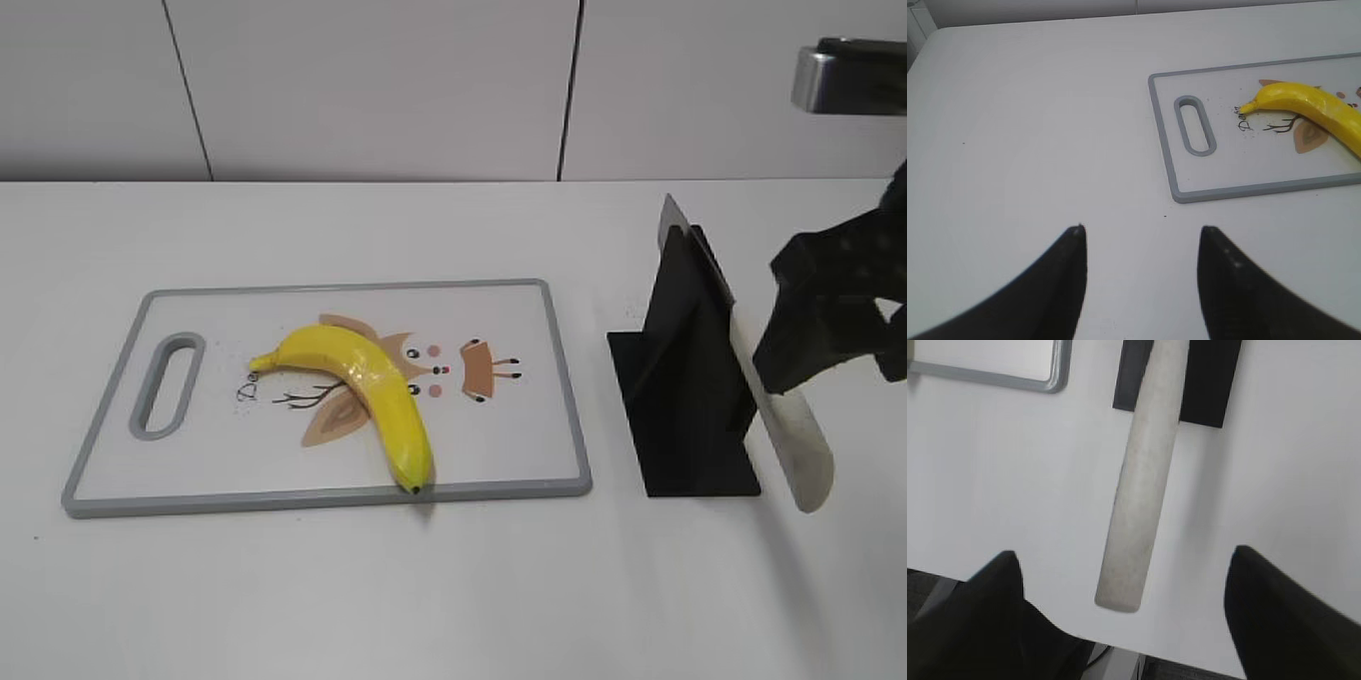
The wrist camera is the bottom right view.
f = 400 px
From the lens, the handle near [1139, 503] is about 0.147 m away.
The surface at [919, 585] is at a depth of 1.291 m.
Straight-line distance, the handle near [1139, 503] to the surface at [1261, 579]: 0.060 m.
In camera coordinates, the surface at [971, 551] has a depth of 0.324 m.
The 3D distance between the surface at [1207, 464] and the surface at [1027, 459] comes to 0.133 m.
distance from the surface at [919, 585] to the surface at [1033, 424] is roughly 1.209 m
